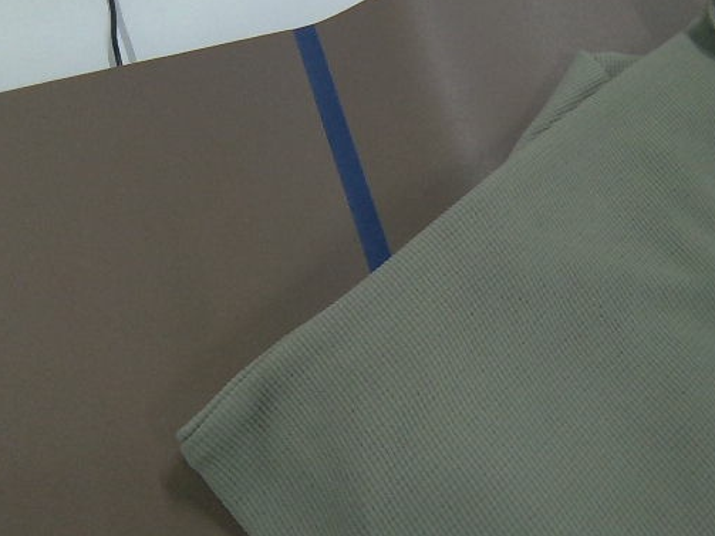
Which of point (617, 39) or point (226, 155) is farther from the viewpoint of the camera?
point (617, 39)

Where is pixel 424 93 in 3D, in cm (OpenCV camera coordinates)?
(2.9, -7.7, 29.6)

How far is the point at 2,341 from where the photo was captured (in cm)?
25.0

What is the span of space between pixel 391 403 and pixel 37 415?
0.427 feet

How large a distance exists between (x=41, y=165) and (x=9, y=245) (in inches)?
1.46

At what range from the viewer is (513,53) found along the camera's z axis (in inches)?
12.06

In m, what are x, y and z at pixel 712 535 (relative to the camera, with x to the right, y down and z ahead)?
(0.126, 0.094, 0.231)

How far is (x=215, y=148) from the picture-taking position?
0.283 metres

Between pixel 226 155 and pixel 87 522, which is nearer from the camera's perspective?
pixel 87 522

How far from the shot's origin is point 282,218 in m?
0.272

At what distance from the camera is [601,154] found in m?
0.285

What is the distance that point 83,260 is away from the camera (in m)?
0.263

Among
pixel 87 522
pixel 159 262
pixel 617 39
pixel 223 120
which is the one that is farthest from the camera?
pixel 617 39

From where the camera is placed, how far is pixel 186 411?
24.3 cm

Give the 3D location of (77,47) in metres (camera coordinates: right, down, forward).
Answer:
(-0.174, -0.137, 0.412)

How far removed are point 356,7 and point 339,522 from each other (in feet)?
0.736

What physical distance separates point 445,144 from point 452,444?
5.02 inches

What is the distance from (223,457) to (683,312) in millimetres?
185

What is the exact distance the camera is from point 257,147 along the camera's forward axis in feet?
0.932

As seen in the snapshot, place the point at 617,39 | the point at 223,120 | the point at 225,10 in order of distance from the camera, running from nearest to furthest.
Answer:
the point at 223,120 → the point at 617,39 → the point at 225,10

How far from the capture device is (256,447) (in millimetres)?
233

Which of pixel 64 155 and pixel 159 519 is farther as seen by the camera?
pixel 64 155

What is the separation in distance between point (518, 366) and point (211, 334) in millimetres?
118
